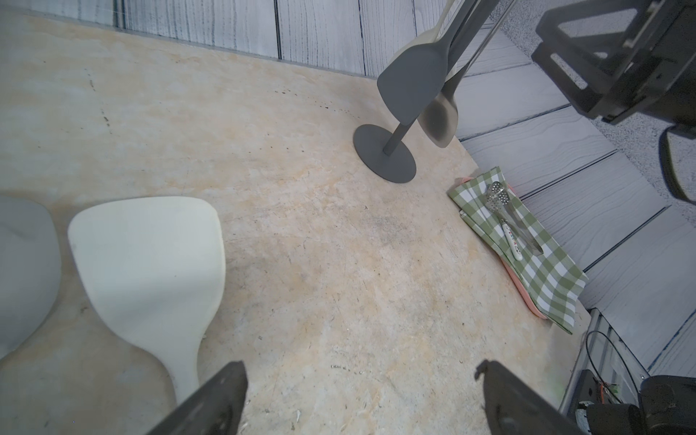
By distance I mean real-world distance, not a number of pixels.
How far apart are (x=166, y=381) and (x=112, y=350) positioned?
0.138 ft

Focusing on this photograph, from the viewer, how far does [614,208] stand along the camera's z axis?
20.06 inches

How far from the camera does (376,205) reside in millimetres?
381

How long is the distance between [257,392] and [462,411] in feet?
0.760

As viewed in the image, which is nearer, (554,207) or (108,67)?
(108,67)

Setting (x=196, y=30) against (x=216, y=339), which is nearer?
(x=216, y=339)

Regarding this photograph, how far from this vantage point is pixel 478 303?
15.14 inches

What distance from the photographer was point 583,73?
7.50 inches

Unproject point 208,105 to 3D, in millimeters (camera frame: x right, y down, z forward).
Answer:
(-194, -153, 319)

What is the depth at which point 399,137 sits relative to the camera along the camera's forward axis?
43.0 centimetres

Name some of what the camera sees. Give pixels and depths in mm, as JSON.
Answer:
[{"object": "green checked cloth", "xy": [534, 263], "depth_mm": 515}, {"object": "blade", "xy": [411, 83], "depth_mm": 333}, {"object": "slotted spoon", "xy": [499, 195], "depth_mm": 536}, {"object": "cream spatula", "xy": [150, 255], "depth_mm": 207}]

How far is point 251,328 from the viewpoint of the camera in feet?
0.728

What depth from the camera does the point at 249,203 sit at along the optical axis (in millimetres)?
280

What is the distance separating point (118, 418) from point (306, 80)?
0.483 meters

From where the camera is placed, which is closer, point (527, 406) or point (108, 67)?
point (527, 406)

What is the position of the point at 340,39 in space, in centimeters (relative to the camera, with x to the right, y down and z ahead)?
(-3.3, -37.5, 51.1)

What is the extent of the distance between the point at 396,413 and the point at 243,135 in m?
0.357

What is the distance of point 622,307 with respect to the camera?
53.5 cm
